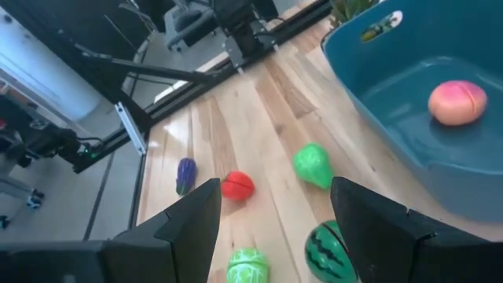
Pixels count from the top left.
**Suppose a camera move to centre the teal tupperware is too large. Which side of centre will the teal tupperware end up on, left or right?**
left

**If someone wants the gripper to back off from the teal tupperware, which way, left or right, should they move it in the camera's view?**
left

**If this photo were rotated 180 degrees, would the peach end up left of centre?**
yes

